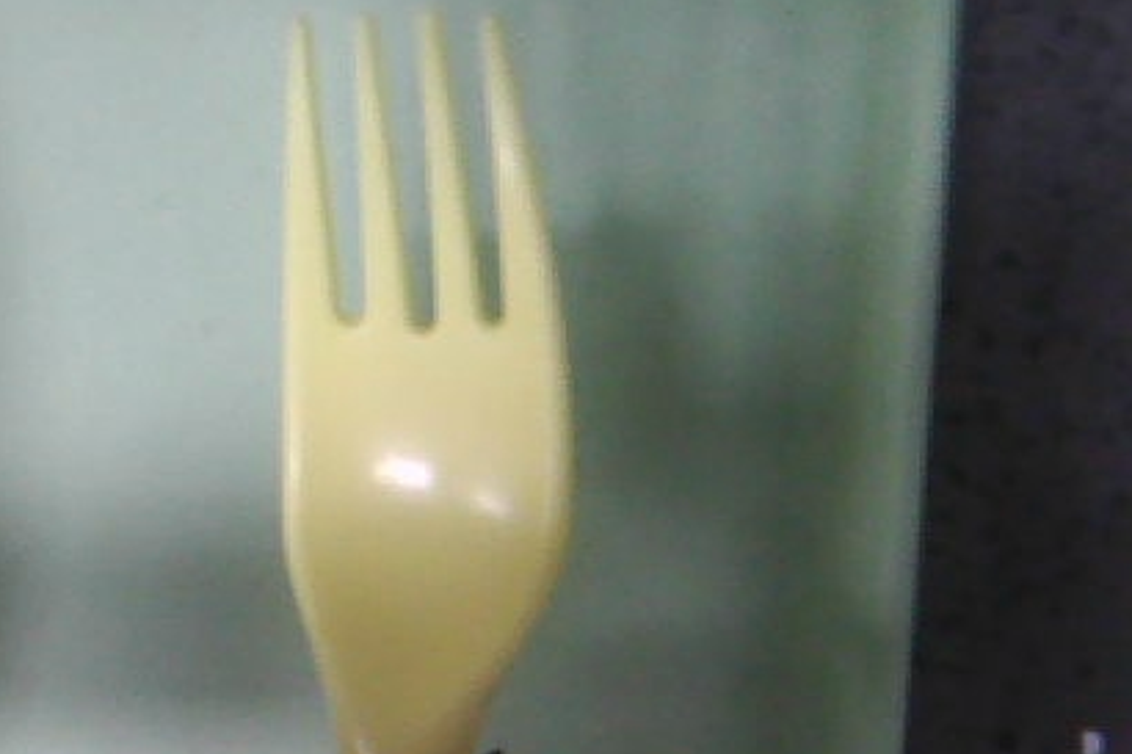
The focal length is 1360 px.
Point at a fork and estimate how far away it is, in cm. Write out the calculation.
Location: (426, 432)
Opposite edges: (305, 621), (534, 621)
Size in pixels = 534 − 305 = 229 px
Actual size ≈ 1.9 cm
Distance from the camera = focal length × actual size / size in pixels = 1360 × 1.9 / 229 = 11.3 cm
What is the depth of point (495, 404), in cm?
11.1
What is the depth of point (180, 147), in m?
0.14
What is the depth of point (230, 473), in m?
0.14
